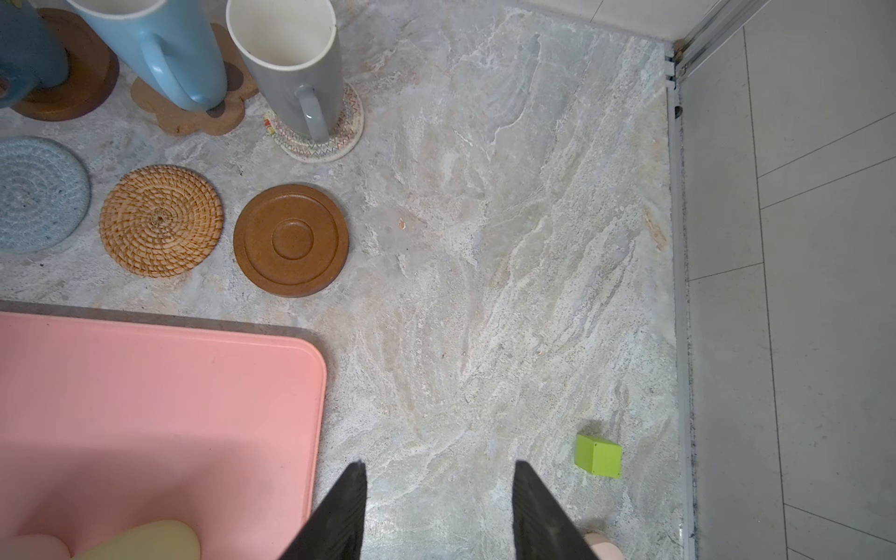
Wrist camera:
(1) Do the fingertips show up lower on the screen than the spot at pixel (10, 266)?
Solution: Yes
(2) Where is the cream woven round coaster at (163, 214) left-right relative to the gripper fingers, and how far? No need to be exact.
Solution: Left by 260 mm
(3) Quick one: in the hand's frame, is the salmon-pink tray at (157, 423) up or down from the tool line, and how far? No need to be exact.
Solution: Down by 132 mm
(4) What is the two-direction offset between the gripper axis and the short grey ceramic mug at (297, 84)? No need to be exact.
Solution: Left by 104 mm, up by 119 mm
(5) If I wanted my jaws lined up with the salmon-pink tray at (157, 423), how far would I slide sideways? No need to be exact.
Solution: Left by 247 mm
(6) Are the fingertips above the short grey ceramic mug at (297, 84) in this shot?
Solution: No
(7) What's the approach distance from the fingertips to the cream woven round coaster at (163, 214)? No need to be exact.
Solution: Around 253 mm
